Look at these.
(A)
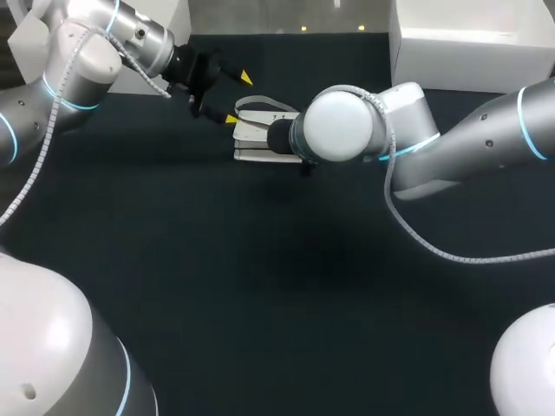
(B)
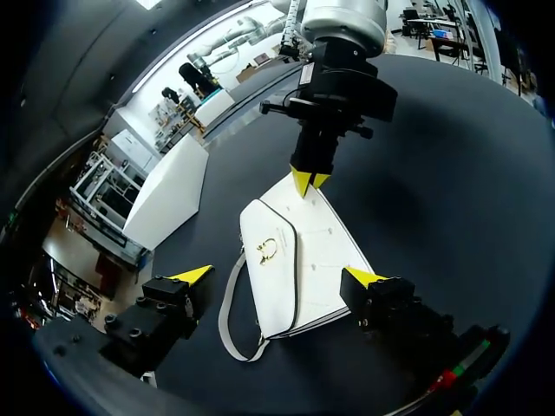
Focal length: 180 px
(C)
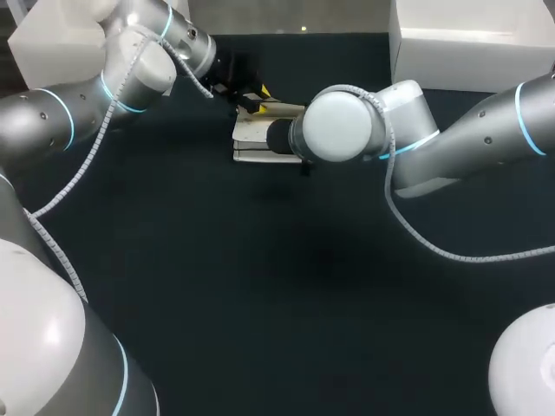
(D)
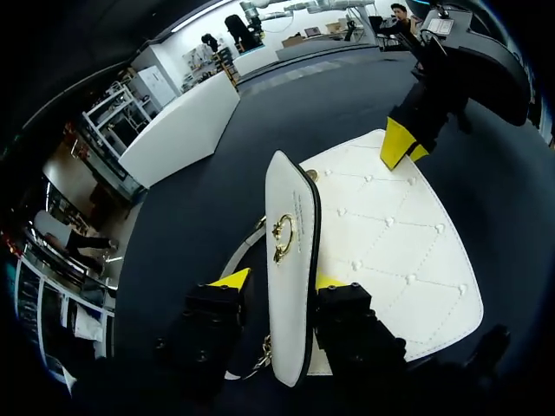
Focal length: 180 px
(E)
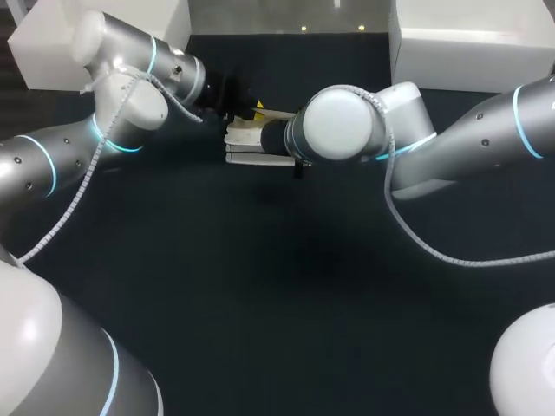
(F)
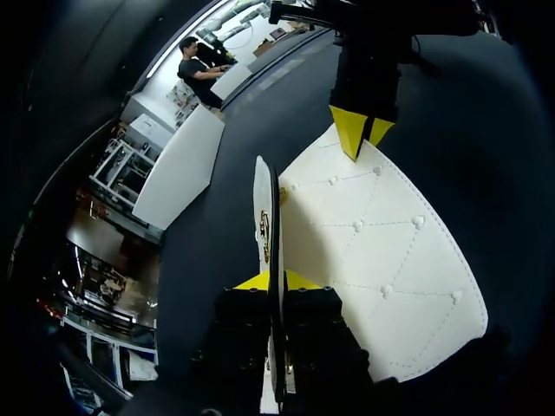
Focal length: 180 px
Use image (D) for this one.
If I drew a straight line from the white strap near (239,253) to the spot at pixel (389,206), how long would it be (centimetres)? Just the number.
17.8
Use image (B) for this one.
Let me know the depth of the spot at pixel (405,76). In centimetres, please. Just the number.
37.3
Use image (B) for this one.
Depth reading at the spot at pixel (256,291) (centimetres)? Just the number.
20.1
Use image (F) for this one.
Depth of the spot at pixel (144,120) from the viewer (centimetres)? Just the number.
348.9
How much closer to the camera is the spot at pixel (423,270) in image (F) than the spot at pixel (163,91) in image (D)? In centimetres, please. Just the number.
321.4
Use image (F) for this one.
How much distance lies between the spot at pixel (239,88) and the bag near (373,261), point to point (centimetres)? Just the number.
140.9
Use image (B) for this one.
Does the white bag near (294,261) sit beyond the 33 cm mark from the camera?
No.
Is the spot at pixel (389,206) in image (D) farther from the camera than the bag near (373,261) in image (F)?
Yes.
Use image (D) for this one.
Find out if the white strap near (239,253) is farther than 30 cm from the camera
No.
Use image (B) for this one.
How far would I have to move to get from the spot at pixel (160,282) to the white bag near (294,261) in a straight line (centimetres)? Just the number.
14.2
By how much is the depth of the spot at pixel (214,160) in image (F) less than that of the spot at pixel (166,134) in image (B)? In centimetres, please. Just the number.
384.5
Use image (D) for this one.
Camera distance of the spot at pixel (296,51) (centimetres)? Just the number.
116.9
